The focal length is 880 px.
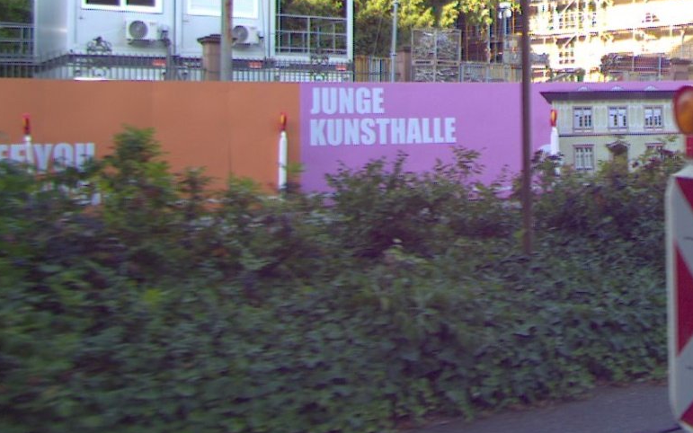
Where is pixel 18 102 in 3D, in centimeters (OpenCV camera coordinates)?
(-455, -160, 1371)

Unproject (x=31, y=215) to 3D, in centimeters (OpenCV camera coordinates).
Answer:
(-161, -3, 514)

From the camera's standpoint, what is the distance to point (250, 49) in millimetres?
24364

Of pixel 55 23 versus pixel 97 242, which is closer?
pixel 97 242

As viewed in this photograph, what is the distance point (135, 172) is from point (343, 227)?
4.40 ft

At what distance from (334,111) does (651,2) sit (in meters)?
37.7

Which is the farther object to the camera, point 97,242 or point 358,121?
point 358,121

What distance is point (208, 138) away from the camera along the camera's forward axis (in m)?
14.4

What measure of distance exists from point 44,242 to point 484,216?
2833mm

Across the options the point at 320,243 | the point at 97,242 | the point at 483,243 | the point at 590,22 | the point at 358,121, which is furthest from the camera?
the point at 590,22

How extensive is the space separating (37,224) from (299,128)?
9.81 meters

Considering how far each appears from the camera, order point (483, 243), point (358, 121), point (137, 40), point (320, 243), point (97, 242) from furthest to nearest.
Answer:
point (137, 40), point (358, 121), point (320, 243), point (483, 243), point (97, 242)

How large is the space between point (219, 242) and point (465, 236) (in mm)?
1725

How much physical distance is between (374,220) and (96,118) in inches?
343

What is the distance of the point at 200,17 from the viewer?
2380 cm

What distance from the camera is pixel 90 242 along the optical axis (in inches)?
205

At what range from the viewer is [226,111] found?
14.4 metres

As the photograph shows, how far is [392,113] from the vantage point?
15007mm

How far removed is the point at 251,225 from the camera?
5.51 m

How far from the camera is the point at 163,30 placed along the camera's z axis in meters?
23.4

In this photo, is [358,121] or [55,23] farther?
[55,23]

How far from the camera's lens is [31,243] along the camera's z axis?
16.4 ft

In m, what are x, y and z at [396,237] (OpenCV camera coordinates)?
(0.36, 0.14, 6.31)
